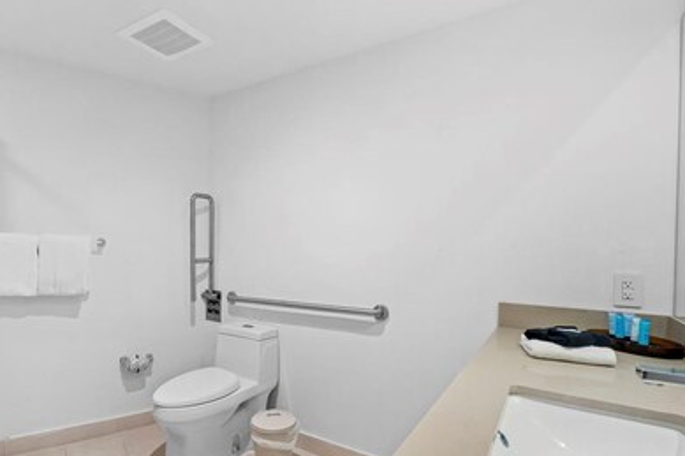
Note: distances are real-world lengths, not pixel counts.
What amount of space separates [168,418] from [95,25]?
1.79 m

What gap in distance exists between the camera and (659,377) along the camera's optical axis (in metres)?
0.75

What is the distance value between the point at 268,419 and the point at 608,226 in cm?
162

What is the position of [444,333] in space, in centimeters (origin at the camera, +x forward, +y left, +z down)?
(182, -43, 47)

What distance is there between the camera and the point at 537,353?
126cm

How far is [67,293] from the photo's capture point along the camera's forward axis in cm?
199

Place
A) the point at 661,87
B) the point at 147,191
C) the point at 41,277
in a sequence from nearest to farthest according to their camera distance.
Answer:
1. the point at 661,87
2. the point at 41,277
3. the point at 147,191

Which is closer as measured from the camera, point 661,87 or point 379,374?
point 661,87

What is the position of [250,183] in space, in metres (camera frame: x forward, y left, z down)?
(2.47, 0.59, -0.26)

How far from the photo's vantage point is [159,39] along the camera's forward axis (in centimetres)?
191

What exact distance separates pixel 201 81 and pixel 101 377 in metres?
1.85

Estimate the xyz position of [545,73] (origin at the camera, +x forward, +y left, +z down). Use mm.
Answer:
(1717, -754, -584)

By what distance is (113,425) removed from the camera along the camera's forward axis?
216cm

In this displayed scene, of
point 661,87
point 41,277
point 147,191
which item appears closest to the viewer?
point 661,87

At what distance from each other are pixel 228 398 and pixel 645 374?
166cm

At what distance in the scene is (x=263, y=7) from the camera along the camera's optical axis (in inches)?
67.7

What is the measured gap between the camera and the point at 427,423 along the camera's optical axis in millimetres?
776

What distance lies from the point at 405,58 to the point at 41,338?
2.34 metres

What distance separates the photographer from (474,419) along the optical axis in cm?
80

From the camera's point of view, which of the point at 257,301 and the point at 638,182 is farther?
the point at 257,301

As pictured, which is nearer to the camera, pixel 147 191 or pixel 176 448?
pixel 176 448

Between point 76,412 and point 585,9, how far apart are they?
301 centimetres

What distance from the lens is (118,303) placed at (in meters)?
2.24
